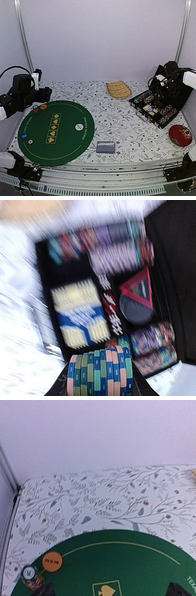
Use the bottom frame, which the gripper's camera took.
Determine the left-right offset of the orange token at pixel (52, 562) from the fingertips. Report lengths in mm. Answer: 132 left
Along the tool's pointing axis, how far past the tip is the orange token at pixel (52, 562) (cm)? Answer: 20.0
